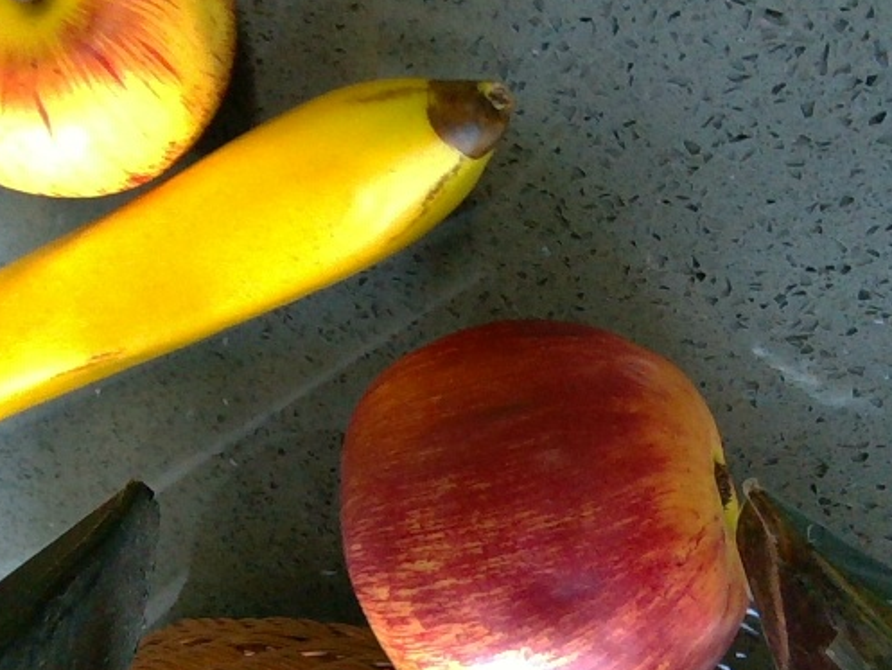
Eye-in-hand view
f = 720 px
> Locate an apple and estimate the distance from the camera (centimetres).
column 539, row 521, 10.3 cm
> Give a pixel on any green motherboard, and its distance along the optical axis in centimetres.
No green motherboard in this image.
